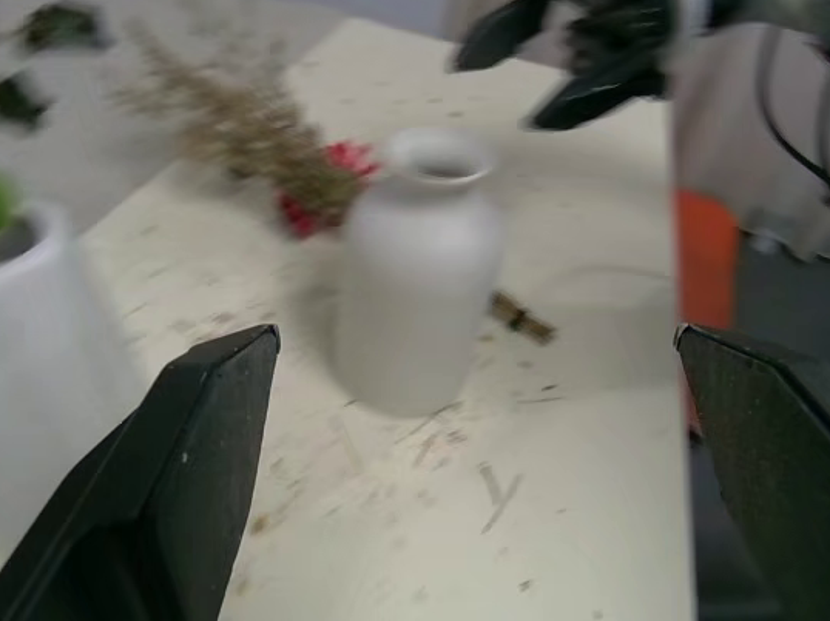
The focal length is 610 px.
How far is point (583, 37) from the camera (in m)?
0.322
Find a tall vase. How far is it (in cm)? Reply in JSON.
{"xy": [423, 231], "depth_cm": 24.9}
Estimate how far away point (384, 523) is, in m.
0.277
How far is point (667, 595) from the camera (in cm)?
26.8
